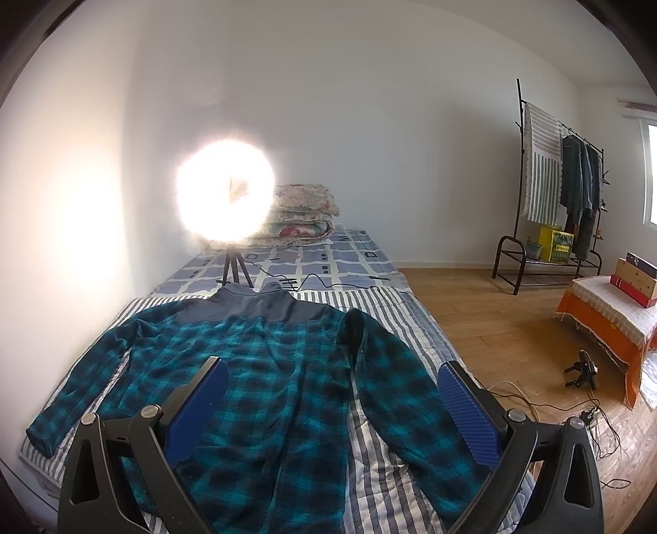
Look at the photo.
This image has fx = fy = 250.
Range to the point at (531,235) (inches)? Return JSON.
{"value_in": 70}

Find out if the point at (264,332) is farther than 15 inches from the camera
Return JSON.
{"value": true}

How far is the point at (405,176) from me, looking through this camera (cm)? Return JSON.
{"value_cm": 173}

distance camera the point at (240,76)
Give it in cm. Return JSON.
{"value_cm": 131}

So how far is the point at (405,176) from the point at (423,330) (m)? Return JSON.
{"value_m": 1.48}

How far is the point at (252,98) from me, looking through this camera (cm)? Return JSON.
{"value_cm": 141}

